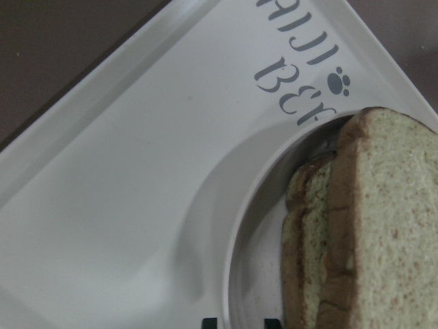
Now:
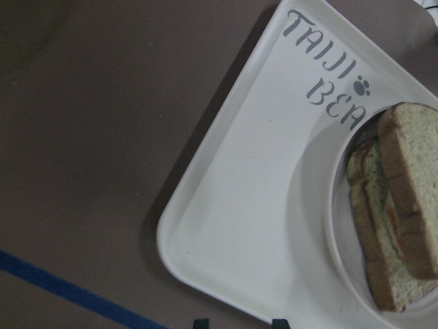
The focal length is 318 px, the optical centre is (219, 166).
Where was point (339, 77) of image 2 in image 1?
[309, 62]
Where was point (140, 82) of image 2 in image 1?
out of view
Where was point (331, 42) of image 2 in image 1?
[309, 14]
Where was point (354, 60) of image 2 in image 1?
[336, 45]
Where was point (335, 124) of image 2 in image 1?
[287, 123]
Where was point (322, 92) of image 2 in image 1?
[280, 76]
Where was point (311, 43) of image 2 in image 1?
[278, 8]
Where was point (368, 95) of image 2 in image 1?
[346, 96]
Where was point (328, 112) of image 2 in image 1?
[282, 105]
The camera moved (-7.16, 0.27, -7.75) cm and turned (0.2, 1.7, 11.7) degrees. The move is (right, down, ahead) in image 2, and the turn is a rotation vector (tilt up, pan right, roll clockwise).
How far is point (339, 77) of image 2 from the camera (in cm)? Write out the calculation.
Match in image 1: (309, 62)
Lens distortion: small
Corrected for the turn = (309, 62) rotated by (-0.2, -1.7, -11.7) degrees = (276, 49)
Parallax in x = 276 - 339 = -63 px
Pixels from centre = 276 - 219 = 57 px
Depth = (focal length * move right - pixels from centre * move ahead) / parallax = (318 * (-7.16) - 57 * (-7.75)) / (-63) = (-2276.88 - (-441.75)) / (-63) = -1835.13 / (-63) = 29.1 cm
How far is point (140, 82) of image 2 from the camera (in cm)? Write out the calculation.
Match in image 1: out of view, so can't triangulate
Estimated depth ~ 22.8 cm
